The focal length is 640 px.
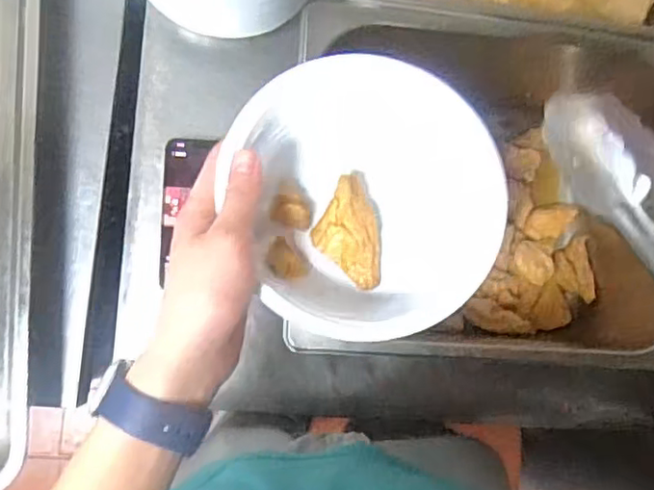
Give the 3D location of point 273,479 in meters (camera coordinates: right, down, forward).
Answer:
(-0.036, 0.156, 0.423)

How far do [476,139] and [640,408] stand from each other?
15.64 inches

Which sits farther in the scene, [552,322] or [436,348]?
[552,322]

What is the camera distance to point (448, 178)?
0.410 meters

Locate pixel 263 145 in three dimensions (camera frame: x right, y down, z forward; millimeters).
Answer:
(-40, -63, 405)

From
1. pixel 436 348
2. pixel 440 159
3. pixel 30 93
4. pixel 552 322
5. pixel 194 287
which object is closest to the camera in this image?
pixel 194 287

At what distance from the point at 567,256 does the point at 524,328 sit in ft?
0.326

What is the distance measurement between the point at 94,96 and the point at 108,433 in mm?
391

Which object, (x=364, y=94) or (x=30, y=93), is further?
(x=30, y=93)

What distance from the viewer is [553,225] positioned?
2.076 feet

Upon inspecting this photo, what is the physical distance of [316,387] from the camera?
0.599m

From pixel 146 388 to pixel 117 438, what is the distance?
2.8 cm

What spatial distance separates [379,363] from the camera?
60.1cm

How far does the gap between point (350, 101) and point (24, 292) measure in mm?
311

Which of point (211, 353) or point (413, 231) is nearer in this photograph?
point (211, 353)

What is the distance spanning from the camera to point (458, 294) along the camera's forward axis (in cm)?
38.1

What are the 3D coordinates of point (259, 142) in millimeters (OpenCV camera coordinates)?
(-42, -64, 401)

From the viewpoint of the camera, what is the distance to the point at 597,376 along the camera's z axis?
66.8cm

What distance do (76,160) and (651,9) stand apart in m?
0.556

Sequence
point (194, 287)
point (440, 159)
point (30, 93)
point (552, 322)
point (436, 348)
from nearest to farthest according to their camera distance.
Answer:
point (194, 287), point (440, 159), point (436, 348), point (30, 93), point (552, 322)

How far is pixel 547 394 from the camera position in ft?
2.271

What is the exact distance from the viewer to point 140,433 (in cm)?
32.1

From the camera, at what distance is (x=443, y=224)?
16.16 inches
